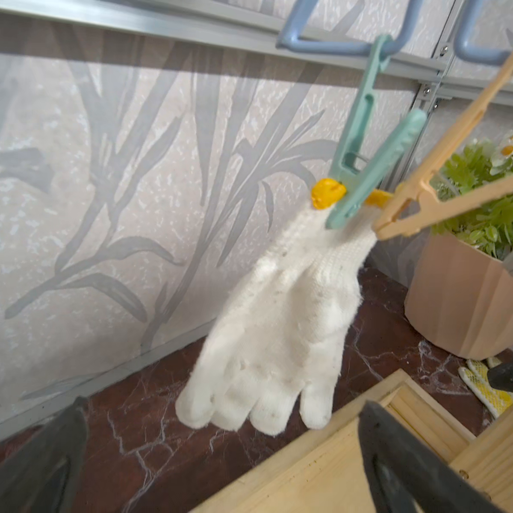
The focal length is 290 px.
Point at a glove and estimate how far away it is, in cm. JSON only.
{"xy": [270, 357], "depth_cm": 20.3}
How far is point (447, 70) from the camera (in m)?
0.547
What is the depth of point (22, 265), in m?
0.284
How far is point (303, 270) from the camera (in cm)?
16.4
